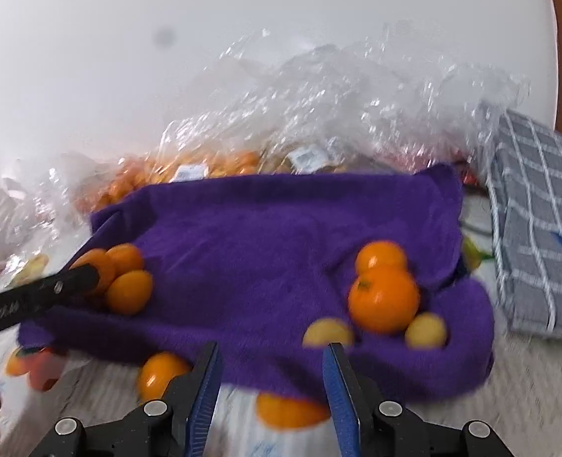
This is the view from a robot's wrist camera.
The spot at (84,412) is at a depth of 5.8 inches.
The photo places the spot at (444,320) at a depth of 6.5 inches.
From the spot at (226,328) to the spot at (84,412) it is 4.7 inches.
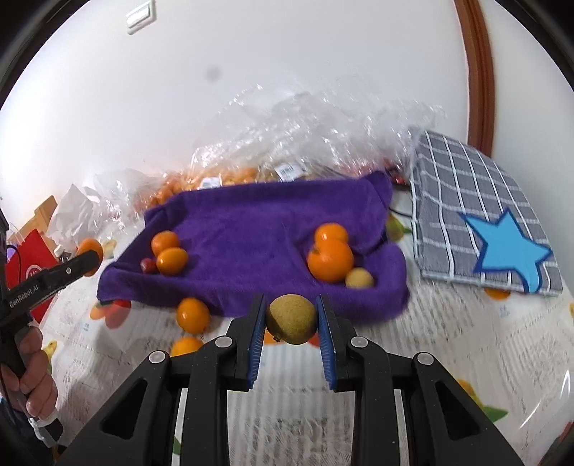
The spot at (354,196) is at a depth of 11.7 inches.
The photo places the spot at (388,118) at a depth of 10.6 inches.
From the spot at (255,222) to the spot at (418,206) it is 8.8 inches.
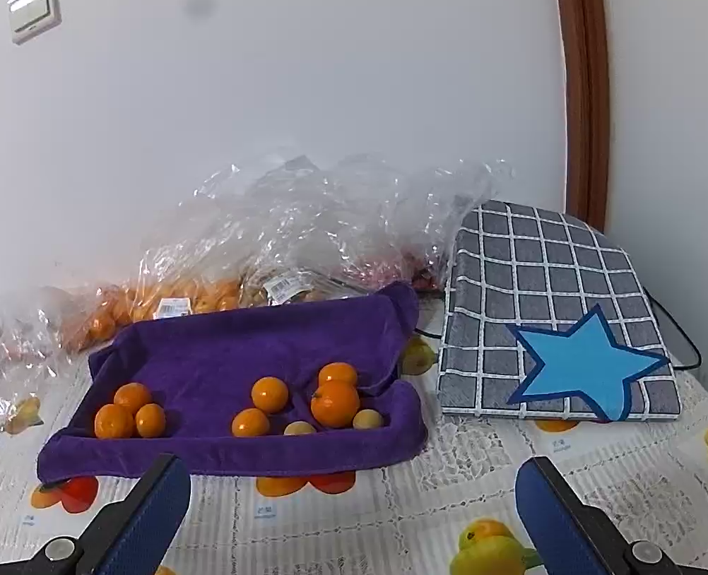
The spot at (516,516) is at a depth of 10.6 inches.
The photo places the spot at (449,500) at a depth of 11.4 inches.
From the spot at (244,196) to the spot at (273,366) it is 10.3 inches.
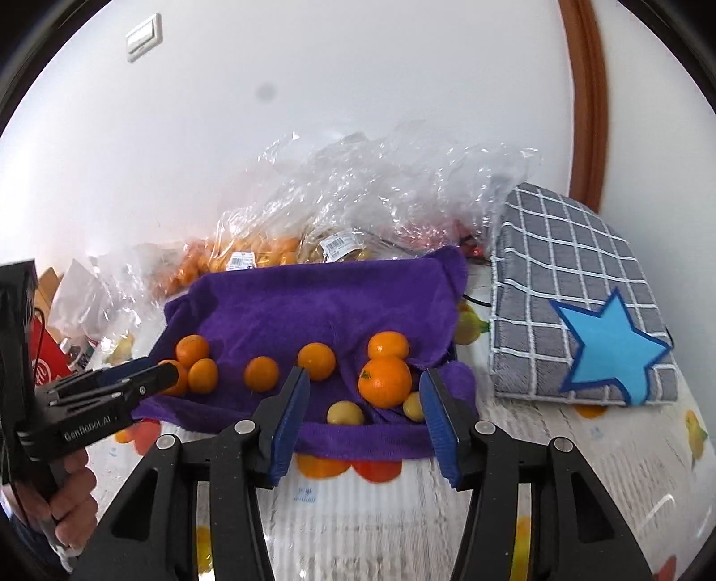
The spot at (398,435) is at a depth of 6.6 inches.
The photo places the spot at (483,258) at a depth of 13.6 inches.
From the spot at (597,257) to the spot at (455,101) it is 12.7 inches.
